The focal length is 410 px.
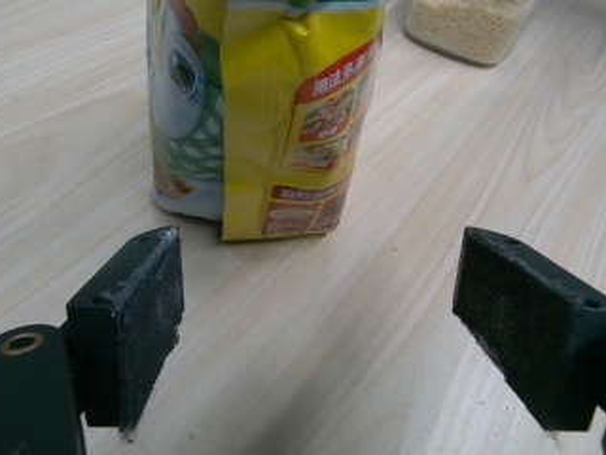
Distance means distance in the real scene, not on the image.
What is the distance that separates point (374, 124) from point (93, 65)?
15.3 cm

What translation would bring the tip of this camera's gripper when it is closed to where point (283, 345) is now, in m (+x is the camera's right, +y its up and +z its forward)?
(-0.011, -0.033, 0.028)

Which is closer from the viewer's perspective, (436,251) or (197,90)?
(197,90)

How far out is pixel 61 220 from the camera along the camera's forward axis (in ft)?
0.510

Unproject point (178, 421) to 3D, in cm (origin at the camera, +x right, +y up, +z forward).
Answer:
(-3.8, -5.9, 12.2)

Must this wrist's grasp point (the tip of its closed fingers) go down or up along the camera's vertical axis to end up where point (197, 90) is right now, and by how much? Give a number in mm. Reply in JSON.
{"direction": "up", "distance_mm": 44}

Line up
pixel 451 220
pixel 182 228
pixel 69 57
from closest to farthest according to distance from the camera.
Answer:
pixel 182 228
pixel 451 220
pixel 69 57

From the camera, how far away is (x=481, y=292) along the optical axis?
9.1 centimetres

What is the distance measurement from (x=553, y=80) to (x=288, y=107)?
25.0 cm

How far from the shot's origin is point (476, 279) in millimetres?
93

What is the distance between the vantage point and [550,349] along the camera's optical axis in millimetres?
73

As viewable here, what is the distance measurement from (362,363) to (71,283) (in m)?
0.106

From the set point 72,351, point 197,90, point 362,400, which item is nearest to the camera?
point 72,351

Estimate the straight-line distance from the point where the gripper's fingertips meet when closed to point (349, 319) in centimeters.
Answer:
4.7

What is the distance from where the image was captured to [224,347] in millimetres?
137

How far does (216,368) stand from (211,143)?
0.237ft

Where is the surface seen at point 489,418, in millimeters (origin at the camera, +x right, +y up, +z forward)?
(62, -63, 138)

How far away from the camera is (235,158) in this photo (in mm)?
122

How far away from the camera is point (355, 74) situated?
3.88 inches

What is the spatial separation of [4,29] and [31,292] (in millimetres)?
172

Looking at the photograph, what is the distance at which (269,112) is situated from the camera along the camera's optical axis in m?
0.107

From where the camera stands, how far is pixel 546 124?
9.67 inches

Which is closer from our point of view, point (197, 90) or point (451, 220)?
point (197, 90)

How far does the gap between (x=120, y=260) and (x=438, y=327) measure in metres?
0.120

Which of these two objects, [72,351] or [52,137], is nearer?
[72,351]

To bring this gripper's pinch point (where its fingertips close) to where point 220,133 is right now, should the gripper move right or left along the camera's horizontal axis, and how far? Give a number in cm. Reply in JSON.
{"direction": "left", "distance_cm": 2.8}

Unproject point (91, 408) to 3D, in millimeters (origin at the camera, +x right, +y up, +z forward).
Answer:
(-35, -30, 66)
